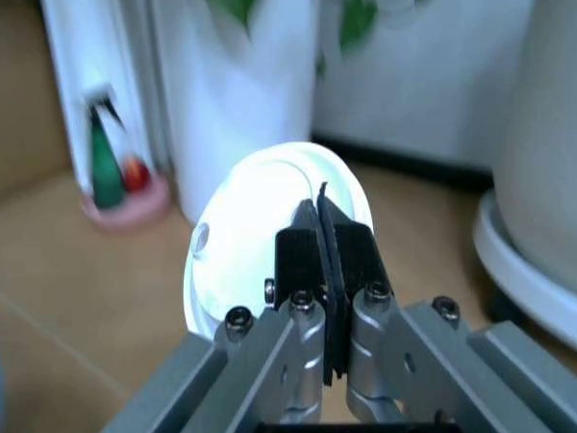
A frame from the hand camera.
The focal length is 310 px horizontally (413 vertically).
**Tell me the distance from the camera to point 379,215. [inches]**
33.4 inches or so.

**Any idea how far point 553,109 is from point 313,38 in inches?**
17.1 inches or so.

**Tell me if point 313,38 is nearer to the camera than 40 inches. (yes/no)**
yes

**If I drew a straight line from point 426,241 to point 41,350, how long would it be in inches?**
That's roughly 31.9 inches.

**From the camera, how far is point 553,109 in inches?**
The depth is 17.7 inches.

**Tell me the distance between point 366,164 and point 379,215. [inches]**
The distance is about 10.7 inches.

